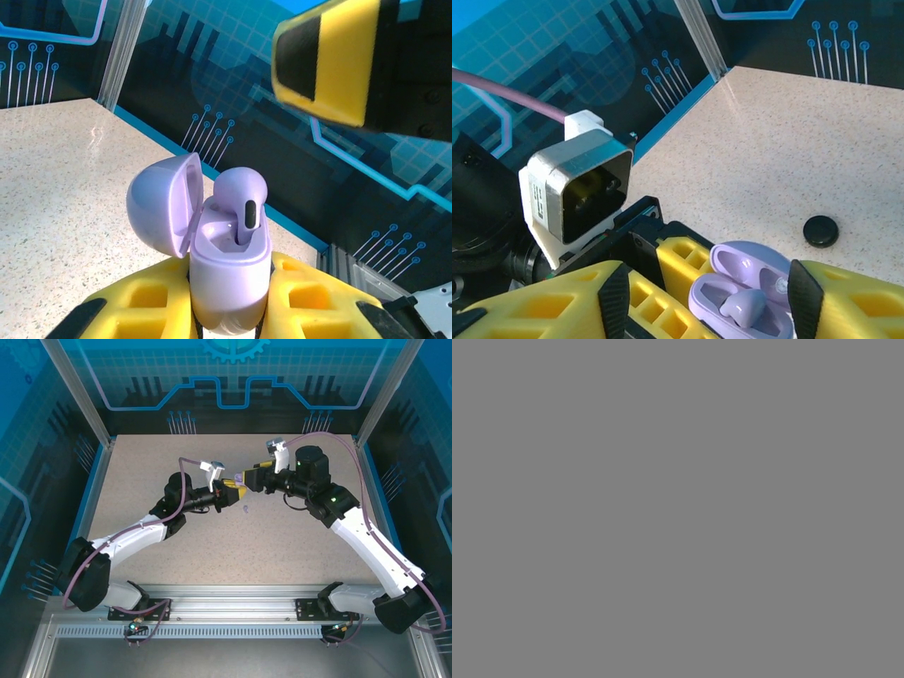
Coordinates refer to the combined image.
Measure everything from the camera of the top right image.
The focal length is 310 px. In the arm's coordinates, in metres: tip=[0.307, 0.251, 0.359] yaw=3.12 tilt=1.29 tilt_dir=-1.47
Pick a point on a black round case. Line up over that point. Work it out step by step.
Black round case: pixel (820, 231)
Going straight down, the gripper lands at: (753, 323)
Gap right in the image ≈ 0.038 m
Gap up in the image ≈ 0.201 m
Image right, in the arm's axes = (cos(yaw), sin(yaw)) = (cos(3.12), sin(3.12)) = (-1.000, 0.022)
Image up, in the arm's axes = (-sin(yaw), cos(yaw)) = (-0.022, -1.000)
Move = gap right × image right + gap up × image up = 0.038 × (-1.000, 0.022) + 0.201 × (-0.022, -1.000) = (-0.042, -0.200) m
Goal = tip + move = (0.307, 0.251) + (-0.042, -0.200) = (0.265, 0.051) m
Distance to move = √((-0.042)² + (-0.200)²) = 0.204 m
Lined up to begin with (within 0.02 m)? 0.204 ≥ 0.02, so no
